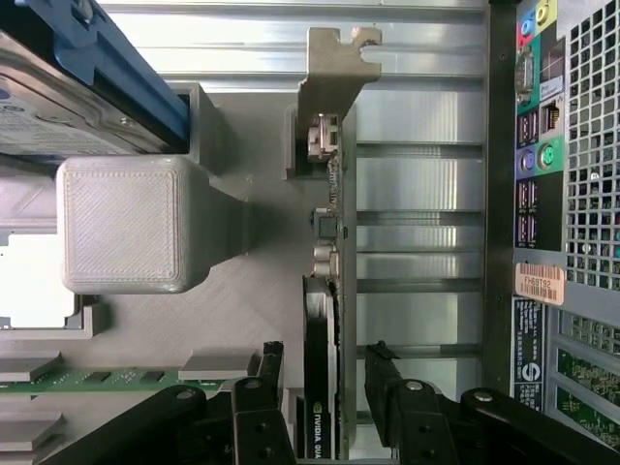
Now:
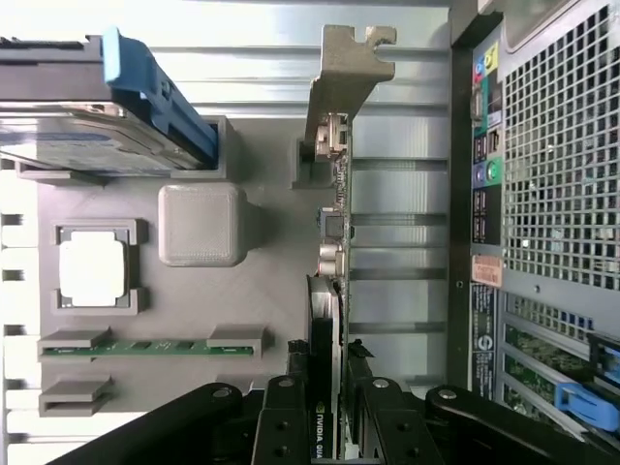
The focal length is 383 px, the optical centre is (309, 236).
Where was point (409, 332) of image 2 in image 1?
[433, 356]
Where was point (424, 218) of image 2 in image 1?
[453, 217]
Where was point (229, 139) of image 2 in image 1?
[204, 116]
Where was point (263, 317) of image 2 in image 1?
[251, 339]
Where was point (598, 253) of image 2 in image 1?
out of view
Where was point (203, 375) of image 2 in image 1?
hidden
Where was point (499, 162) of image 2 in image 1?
[559, 143]
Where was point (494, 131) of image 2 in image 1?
[551, 104]
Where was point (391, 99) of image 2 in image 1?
[411, 70]
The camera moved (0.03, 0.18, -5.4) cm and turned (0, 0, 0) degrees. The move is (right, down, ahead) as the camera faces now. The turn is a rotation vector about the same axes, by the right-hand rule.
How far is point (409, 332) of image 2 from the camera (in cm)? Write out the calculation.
Same point in image 1: (433, 356)
Lens distortion: small
Without the rotation = (433, 356) rotated by (0, 0, 0) degrees = (433, 356)
Parallax in x = 433 - 409 = 24 px
Pixels from centre = 433 - 309 = 124 px
Depth = (focal length · move right - pixels from centre · move ahead) / parallax = (383 · 0.03 - 124 · (-5.4)) / 24 = (11.49 - (-669.6)) / 24 = 681.09 / 24 = 28.4 cm
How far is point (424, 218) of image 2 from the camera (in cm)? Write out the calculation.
Same point in image 1: (453, 217)
Lens distortion: small
Without the rotation = (453, 217) rotated by (0, 0, 0) degrees = (453, 217)
Parallax in x = 453 - 424 = 29 px
Pixels from centre = 453 - 309 = 144 px
Depth = (focal length · move right - pixels from centre · move ahead) / parallax = (383 · 0.03 - 144 · (-5.4)) / 29 = (11.49 - (-777.6)) / 29 = 789.09 / 29 = 27.2 cm
